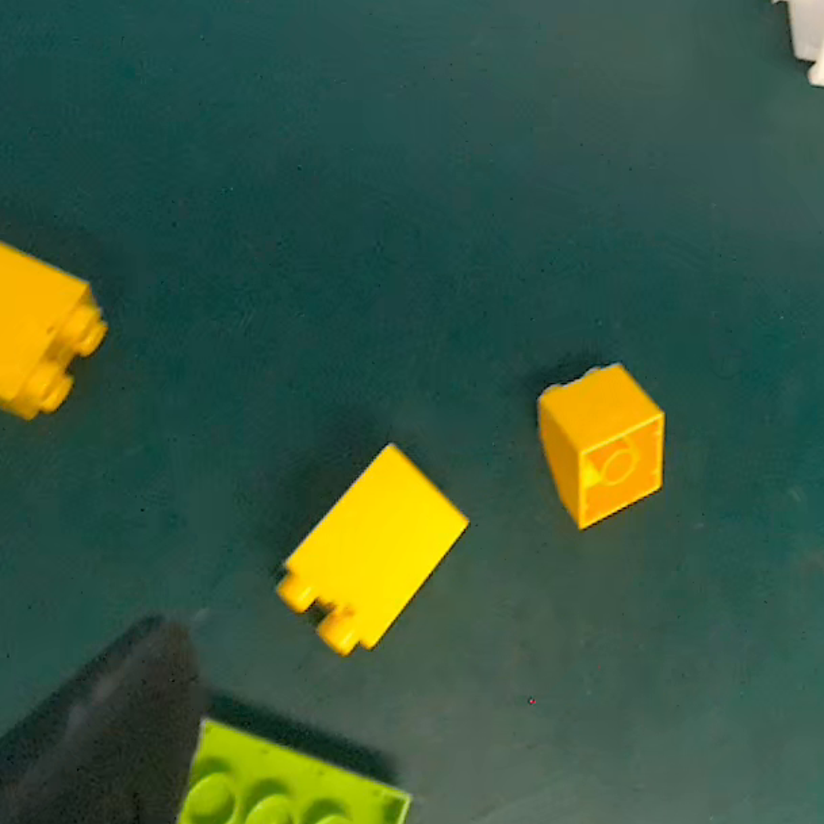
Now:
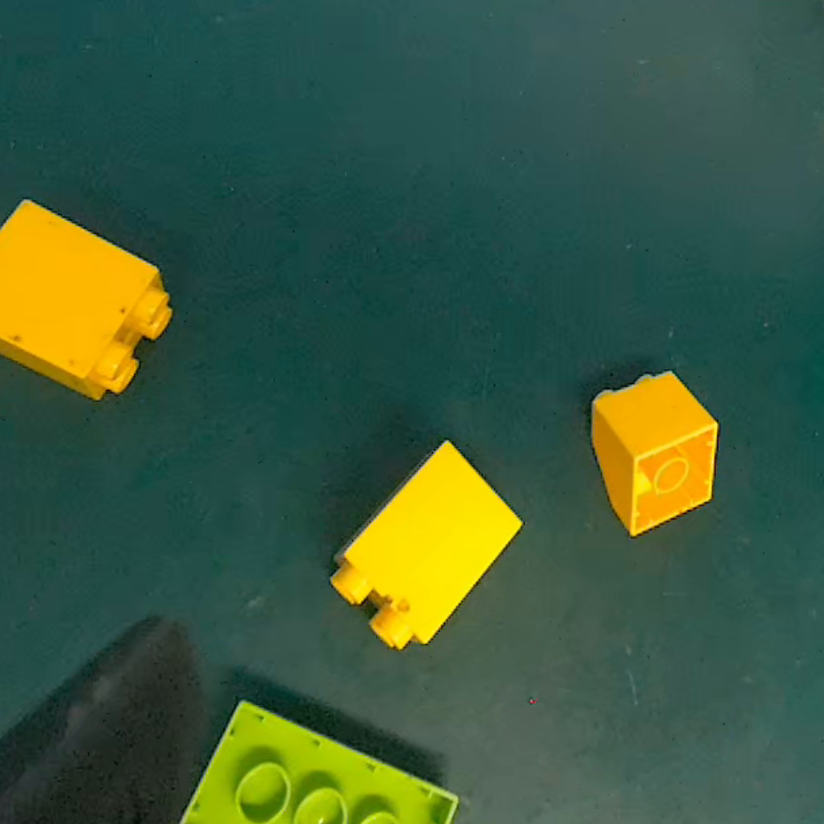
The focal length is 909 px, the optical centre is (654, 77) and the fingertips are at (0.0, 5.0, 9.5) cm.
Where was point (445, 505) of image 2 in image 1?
[391, 508]
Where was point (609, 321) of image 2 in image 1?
[554, 316]
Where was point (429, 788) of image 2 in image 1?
[381, 788]
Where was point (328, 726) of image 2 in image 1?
[278, 733]
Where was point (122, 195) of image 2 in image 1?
[48, 211]
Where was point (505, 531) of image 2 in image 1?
[451, 530]
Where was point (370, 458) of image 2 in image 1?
[313, 464]
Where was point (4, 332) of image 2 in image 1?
out of view
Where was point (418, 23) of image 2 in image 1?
[353, 24]
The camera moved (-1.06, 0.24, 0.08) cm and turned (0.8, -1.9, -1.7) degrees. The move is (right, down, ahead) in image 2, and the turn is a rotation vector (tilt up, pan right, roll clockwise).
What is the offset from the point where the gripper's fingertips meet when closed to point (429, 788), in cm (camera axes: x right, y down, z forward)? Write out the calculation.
Same point in image 1: (381, 788)
Lens distortion: small
Corrected for the turn = (381, 788) rotated by (-0.8, 1.9, 1.7) degrees = (390, 794)
Parallax in x = 390 - 429 = -39 px
Pixels from centre = 390 - 654 = -264 px
Depth = (focal length × move right - pixels from centre × move ahead) / parallax = (909 × (-1.06) - (-264) × 0.08) / (-39) = (-963.54 - (-21.12)) / (-39) = -942.42 / (-39) = 24.2 cm
Right of the camera ≈ -6.0 cm
Down from the camera ≈ 17.7 cm
From the fingertips = (right, down, depth) - fingertips = (-6.0, 17.7, 24.2) - (0.0, 5.0, 9.5) = (-6.0, 12.7, 14.7) cm
Between the fingers? no
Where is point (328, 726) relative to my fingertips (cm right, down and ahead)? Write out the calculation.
Same point in image 1: (278, 733)
Lens distortion: small
Corrected for the turn = (278, 733) rotated by (-0.8, 1.9, 1.7) degrees = (290, 732)
Parallax in x = 290 - 328 = -38 px
Pixels from centre = 290 - 654 = -364 px
Depth = (focal length × move right - pixels from centre × move ahead) / parallax = (909 × (-1.06) - (-364) × 0.08) / (-38) = (-963.54 - (-29.12)) / (-38) = -934.42 / (-38) = 24.6 cm
Right of the camera ≈ -8.8 cm
Down from the camera ≈ 16.4 cm
From the fingertips = (right, down, depth) - fingertips = (-8.8, 16.4, 24.6) - (0.0, 5.0, 9.5) = (-8.8, 11.4, 15.1) cm
Between the fingers? no
